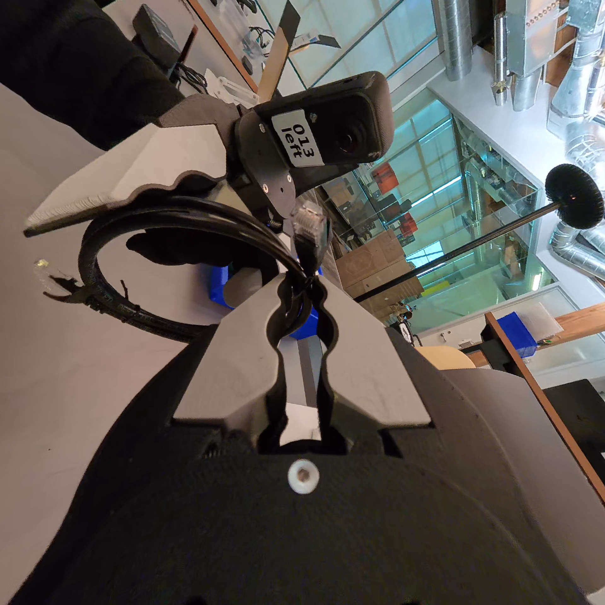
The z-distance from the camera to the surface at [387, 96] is 0.145 meters.
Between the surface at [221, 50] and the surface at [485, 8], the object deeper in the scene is the surface at [485, 8].
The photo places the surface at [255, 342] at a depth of 0.087 meters.
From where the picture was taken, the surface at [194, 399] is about 0.068 meters away.
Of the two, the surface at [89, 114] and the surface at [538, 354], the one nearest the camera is the surface at [89, 114].
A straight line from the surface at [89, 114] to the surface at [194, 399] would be 0.235 meters long.
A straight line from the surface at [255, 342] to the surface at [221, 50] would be 1.791 meters long.
